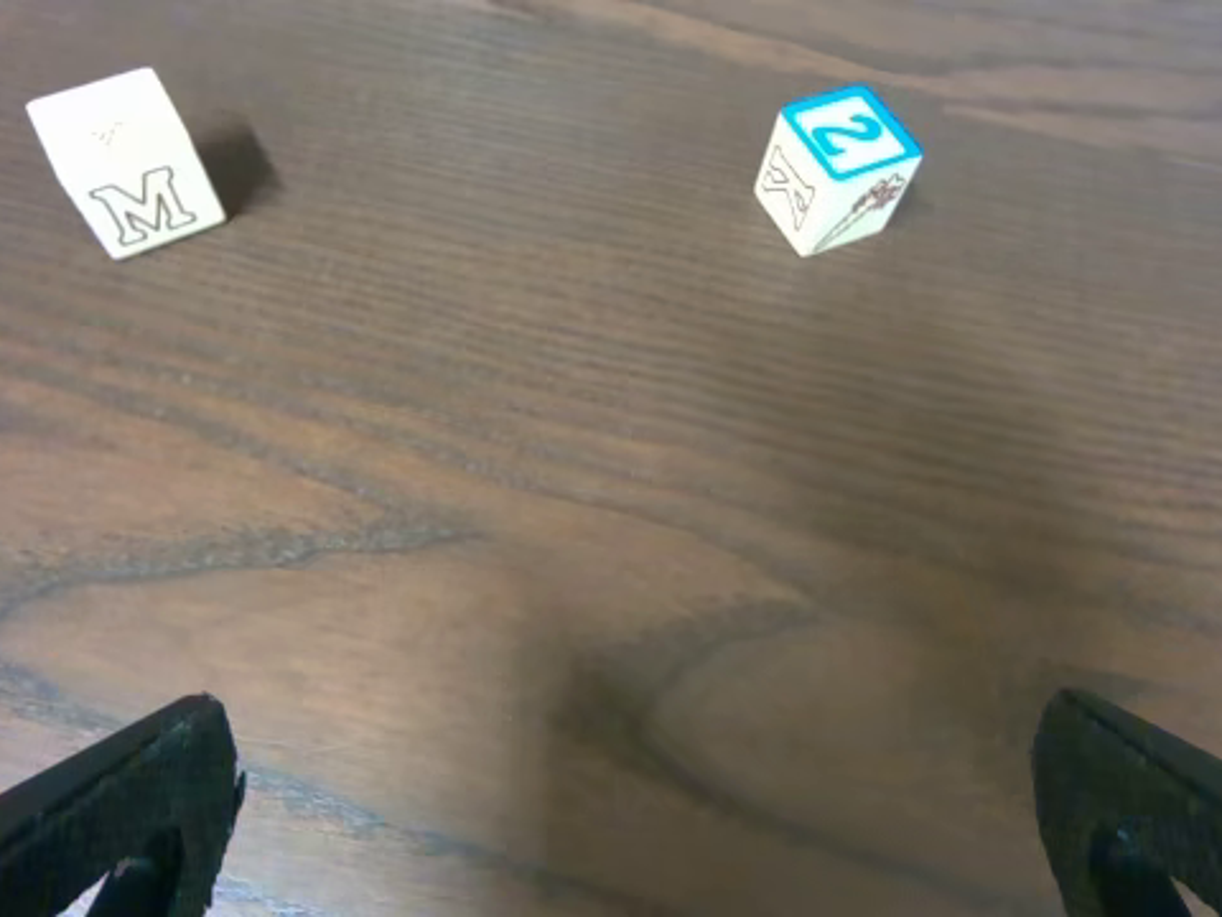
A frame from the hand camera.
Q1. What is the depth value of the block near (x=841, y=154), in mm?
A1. About 215 mm.

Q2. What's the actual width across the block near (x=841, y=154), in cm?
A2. About 4.1 cm.

